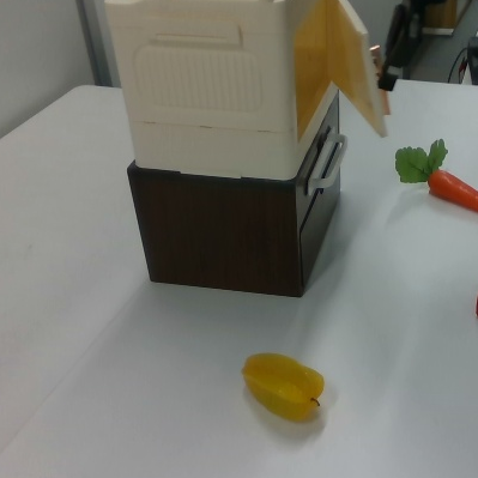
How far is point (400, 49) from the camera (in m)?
0.951
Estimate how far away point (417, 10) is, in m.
0.934
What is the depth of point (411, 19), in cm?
94.0
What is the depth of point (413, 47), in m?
0.943
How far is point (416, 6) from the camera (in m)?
0.932
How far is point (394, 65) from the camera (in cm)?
99.3
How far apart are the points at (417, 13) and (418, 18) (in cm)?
0.6
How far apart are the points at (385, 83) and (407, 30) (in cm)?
9.6
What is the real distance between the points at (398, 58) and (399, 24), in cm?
4.3
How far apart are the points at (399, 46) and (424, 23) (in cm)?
5.2
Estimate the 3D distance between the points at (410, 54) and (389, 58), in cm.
4.0
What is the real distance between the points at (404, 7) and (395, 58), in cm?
6.9
